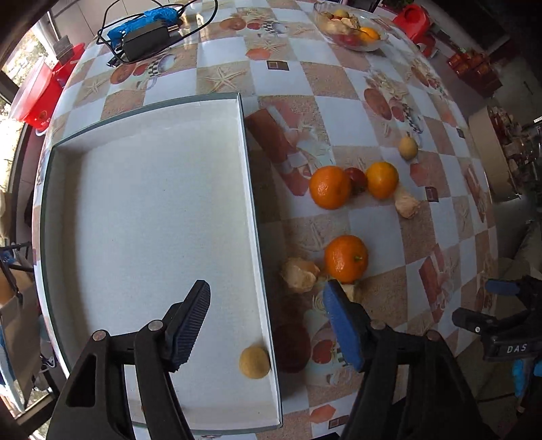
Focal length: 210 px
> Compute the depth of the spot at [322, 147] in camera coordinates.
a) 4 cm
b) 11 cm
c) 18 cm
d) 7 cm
c
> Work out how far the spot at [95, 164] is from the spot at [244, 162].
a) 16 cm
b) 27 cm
a
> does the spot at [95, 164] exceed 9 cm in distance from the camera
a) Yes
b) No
a
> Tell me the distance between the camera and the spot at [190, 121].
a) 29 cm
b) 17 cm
b
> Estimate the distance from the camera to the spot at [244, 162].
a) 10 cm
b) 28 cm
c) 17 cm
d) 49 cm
c
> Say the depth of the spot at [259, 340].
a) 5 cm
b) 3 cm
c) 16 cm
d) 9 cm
c
